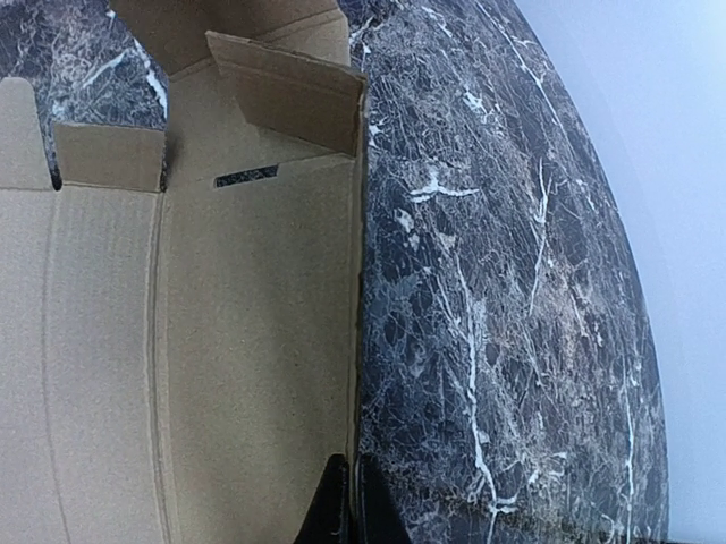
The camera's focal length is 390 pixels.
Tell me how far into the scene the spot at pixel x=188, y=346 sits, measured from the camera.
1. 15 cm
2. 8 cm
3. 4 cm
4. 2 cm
1
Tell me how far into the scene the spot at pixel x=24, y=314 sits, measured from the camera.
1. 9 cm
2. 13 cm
2
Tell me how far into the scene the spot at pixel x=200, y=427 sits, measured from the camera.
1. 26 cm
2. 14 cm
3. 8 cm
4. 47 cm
2
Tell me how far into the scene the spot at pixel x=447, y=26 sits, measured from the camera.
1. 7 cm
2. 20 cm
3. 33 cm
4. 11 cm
3
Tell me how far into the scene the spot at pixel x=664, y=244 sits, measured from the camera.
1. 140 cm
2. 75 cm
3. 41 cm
3
